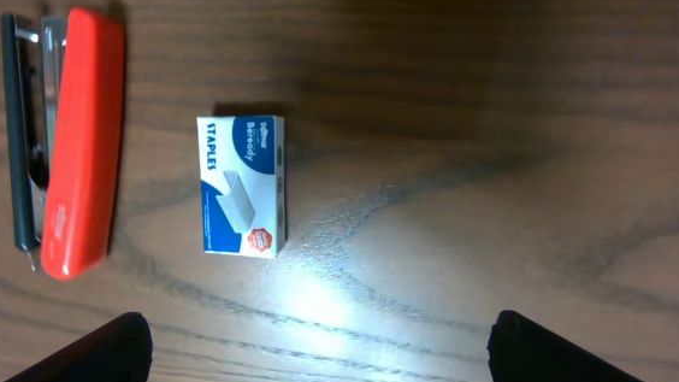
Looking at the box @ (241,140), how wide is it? 3 centimeters
